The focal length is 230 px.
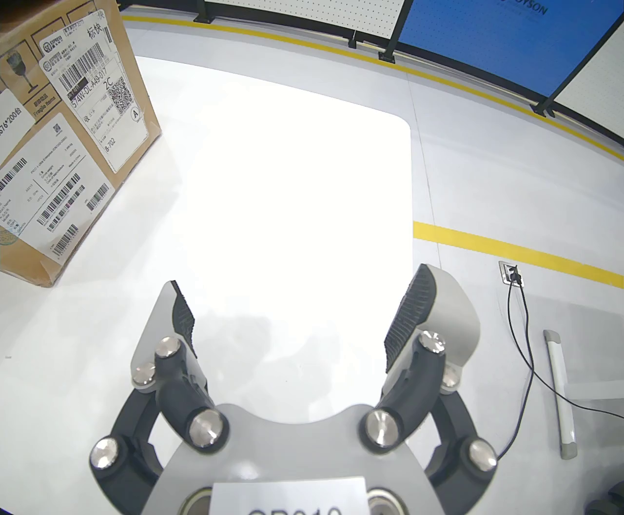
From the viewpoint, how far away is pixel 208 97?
0.359m

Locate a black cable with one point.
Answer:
(532, 371)

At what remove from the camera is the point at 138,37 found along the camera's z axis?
1.531 meters

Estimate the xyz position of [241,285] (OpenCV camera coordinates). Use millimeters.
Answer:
(-63, 28, 240)

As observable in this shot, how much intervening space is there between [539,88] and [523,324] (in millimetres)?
2107

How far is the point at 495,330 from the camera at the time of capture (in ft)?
3.007

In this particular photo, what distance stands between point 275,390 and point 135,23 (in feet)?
8.974

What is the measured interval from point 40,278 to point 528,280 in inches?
61.58

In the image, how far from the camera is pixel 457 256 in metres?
1.056

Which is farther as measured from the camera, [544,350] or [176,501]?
[544,350]

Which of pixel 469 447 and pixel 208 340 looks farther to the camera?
pixel 208 340

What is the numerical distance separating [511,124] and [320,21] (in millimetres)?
1669

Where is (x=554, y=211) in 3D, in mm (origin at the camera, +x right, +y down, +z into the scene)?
(1528, -287, 1318)

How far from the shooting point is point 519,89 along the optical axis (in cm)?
176.1

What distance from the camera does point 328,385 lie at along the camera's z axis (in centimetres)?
21.2

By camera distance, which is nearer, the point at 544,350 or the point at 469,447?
the point at 469,447

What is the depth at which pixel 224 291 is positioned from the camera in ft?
0.772

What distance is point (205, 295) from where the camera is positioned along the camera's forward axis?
0.758 feet
